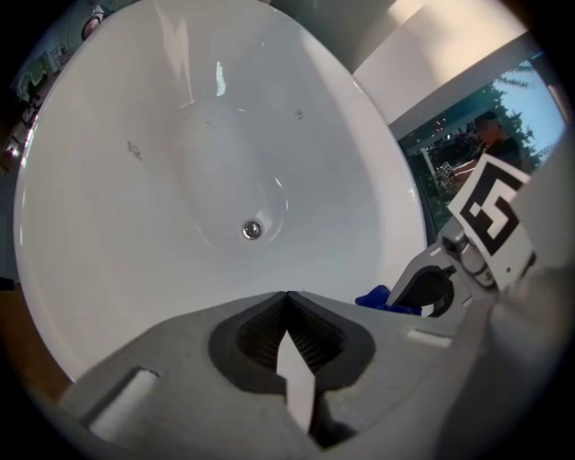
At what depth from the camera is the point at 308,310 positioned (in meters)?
0.076

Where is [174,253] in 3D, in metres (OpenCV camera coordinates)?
(-0.357, 0.085, 0.353)

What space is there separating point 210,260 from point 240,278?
0.111 m

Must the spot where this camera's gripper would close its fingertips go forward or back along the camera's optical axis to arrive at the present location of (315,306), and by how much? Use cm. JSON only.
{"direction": "back", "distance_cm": 3.3}

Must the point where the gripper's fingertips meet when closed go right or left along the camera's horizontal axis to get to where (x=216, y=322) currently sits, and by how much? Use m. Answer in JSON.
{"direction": "left", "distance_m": 0.041}

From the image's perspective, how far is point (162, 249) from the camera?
13.26 inches

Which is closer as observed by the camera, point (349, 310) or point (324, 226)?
point (349, 310)

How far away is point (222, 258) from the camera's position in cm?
40.7

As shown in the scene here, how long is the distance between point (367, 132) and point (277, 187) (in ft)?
1.158

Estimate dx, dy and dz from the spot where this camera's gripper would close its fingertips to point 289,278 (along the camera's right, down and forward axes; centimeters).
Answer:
(0.0, 11.4, 31.8)

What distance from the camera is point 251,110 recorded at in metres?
0.497

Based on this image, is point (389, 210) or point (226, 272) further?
point (226, 272)

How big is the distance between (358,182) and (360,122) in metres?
0.170

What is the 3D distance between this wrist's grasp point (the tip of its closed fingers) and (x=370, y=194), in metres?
0.339

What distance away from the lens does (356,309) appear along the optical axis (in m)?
0.067

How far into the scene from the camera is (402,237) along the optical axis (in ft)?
0.973

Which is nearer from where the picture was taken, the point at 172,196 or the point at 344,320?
the point at 344,320

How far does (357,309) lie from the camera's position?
0.067 m

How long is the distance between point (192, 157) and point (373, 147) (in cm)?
62.7

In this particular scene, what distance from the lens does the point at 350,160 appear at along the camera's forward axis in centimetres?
34.1

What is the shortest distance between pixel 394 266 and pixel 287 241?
1.156 feet

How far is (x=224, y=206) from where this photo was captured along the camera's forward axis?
0.463 meters

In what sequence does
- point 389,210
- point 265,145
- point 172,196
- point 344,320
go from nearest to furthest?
point 344,320 → point 389,210 → point 172,196 → point 265,145

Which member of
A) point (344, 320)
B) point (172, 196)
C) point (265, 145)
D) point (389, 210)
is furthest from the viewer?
point (265, 145)

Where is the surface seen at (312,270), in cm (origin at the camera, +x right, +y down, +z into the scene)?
(8.0, 14.2, 42.4)

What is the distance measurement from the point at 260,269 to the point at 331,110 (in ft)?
1.821

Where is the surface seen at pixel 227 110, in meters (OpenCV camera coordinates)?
(-0.294, -0.579, 0.510)
